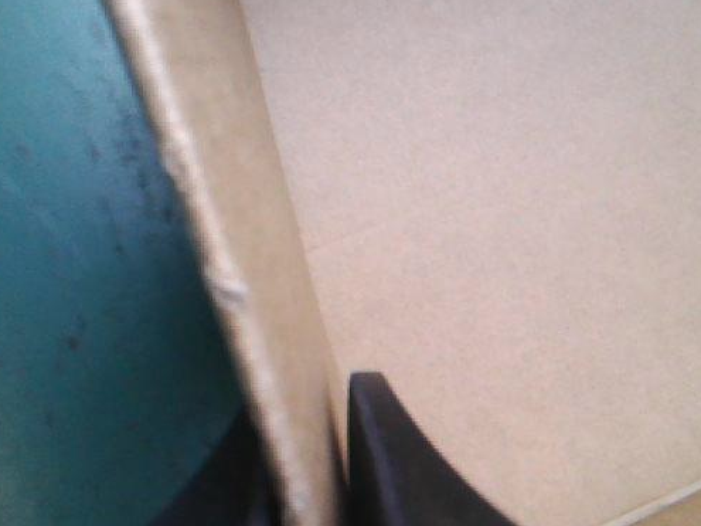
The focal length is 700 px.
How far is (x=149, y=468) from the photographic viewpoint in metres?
0.174

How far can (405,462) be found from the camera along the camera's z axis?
0.288 ft

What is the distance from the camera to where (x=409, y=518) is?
2.98 inches

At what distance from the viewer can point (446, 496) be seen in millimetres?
80

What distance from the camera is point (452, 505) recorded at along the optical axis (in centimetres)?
7.9

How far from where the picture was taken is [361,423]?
98 millimetres

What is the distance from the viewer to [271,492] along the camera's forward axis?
82 mm

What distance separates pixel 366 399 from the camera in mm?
105
